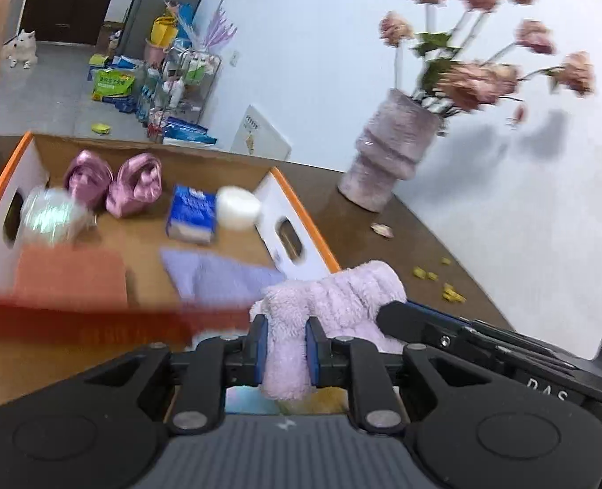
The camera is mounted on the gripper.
| distance the point at [62, 235] to the point at [199, 456] (cm) | 27.0 |
| farther target (the point at [265, 245], the point at [226, 59]) | point at [226, 59] |
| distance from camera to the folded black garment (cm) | can't see any folded black garment |
